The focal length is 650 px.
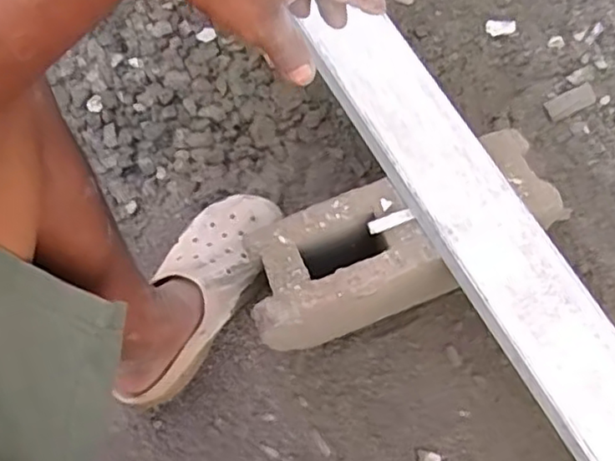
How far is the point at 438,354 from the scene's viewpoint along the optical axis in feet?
2.43

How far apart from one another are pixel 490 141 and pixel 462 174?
81 mm

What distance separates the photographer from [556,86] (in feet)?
2.70

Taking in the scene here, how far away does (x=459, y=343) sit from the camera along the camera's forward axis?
0.74m

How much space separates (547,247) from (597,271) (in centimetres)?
25.0

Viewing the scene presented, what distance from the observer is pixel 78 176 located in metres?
0.50

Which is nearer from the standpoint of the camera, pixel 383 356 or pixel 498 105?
pixel 383 356

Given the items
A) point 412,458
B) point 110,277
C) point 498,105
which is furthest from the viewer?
point 498,105

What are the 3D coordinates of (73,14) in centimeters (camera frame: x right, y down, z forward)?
(-11.8, -10.9, 32.6)

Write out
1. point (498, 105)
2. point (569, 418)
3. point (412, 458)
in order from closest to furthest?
point (569, 418) → point (412, 458) → point (498, 105)

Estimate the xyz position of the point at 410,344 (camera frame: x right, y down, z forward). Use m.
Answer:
(0.119, 0.132, 0.750)

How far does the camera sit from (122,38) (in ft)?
2.97

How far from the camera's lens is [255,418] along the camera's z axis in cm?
74.6

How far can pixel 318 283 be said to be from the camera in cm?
59.6

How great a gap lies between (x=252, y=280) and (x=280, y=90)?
27.8cm

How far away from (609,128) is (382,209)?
36.6 centimetres

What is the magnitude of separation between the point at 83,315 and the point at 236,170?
16.44 inches

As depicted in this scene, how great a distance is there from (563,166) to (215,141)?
448 millimetres

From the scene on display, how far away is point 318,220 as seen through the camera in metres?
0.61

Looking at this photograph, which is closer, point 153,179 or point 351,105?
point 351,105

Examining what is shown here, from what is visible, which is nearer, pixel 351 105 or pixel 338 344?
pixel 351 105

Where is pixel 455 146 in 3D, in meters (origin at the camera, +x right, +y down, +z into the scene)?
(0.132, -0.074, 0.575)

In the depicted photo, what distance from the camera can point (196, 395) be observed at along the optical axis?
2.495ft
